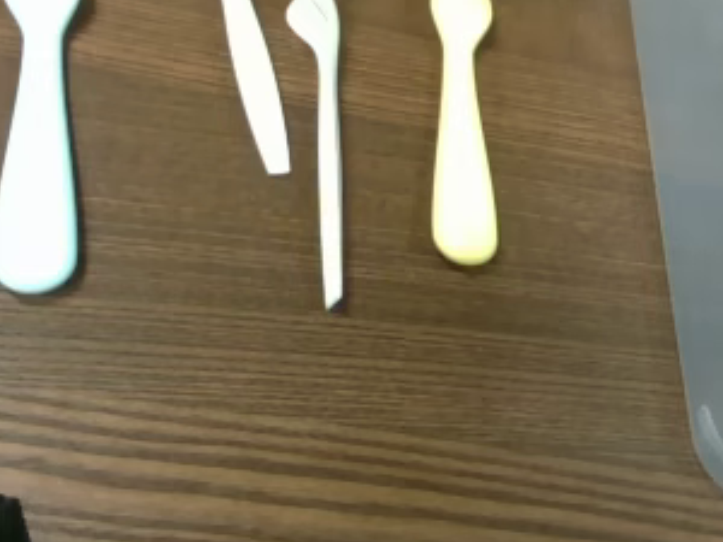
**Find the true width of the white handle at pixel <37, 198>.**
1.9 cm.

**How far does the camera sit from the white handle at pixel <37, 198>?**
22.7 cm.

